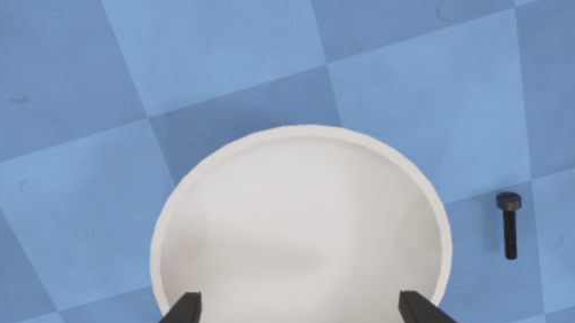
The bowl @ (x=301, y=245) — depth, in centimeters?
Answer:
14.5 cm.
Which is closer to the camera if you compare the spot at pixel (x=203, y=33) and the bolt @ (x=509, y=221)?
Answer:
The spot at pixel (x=203, y=33).
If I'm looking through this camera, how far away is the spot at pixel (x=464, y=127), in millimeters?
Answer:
139 mm.
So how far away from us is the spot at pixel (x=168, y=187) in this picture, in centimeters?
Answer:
13.8 cm.
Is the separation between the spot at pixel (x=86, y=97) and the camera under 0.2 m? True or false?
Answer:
True.
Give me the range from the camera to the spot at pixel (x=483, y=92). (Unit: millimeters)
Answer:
135 mm.
